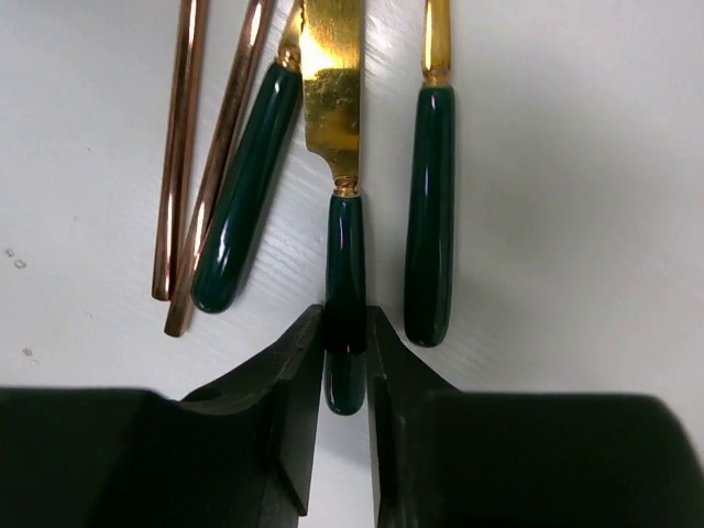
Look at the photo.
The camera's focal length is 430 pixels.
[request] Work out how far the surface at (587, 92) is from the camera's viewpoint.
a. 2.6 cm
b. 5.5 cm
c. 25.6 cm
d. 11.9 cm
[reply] d
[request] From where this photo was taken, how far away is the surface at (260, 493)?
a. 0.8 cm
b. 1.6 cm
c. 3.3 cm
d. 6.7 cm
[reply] d
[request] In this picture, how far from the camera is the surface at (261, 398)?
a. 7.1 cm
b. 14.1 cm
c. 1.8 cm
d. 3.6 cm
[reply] a
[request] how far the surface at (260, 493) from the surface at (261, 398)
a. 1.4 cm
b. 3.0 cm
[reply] a
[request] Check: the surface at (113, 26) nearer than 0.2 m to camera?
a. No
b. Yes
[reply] b
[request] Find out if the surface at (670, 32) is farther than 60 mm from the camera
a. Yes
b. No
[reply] a
